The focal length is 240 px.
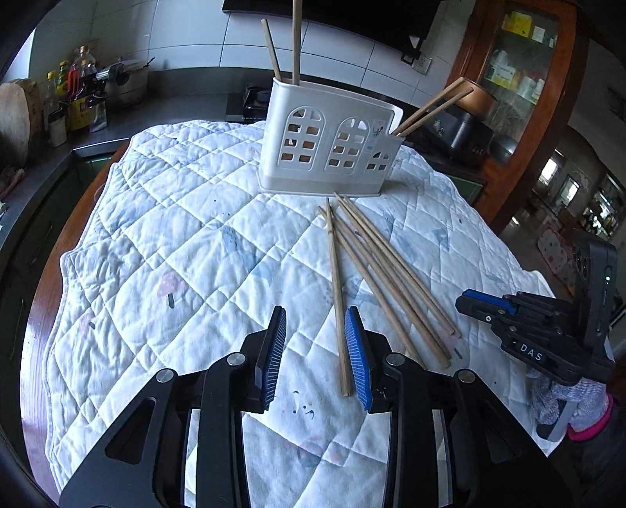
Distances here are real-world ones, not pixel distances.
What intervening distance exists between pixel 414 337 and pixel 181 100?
964 mm

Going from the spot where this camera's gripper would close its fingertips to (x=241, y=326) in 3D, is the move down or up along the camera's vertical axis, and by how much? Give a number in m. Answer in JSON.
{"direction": "down", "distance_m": 0.022}

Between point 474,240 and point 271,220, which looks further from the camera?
point 474,240

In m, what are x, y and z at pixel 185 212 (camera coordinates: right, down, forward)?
(-0.149, -0.046, 0.244)

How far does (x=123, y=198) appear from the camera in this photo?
23.4 centimetres

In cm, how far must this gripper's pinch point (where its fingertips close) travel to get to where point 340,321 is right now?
7.2

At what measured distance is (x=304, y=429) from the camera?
13.1cm

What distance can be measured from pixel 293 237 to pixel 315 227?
36 millimetres

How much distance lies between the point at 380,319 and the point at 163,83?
1.088 m

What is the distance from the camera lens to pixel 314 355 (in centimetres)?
17.3

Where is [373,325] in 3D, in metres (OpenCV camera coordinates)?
(0.050, 0.064, 0.201)

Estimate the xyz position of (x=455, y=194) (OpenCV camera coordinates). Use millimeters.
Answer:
(336, -140, 499)

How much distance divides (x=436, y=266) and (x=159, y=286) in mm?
313

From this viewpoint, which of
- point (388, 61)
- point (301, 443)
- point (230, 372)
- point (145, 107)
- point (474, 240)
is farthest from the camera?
point (388, 61)

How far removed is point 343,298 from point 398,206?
21.8 centimetres

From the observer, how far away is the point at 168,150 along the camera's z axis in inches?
13.13

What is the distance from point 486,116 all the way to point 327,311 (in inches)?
44.38

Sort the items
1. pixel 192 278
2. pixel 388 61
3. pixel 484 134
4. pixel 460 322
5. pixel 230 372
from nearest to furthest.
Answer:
pixel 230 372 < pixel 192 278 < pixel 460 322 < pixel 484 134 < pixel 388 61

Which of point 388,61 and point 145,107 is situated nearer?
point 145,107

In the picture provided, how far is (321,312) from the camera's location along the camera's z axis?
0.659ft

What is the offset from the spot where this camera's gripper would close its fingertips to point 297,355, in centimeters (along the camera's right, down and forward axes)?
(-1.3, 4.3, 4.0)

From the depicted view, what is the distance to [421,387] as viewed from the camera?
0.201 feet

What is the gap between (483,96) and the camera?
65.6cm

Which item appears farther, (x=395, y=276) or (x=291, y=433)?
(x=395, y=276)

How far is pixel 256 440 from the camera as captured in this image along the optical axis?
0.118 m

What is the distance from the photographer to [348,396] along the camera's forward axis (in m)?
0.154

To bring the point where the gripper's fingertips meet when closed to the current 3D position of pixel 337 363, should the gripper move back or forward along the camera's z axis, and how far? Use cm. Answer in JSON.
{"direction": "forward", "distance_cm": 4.1}
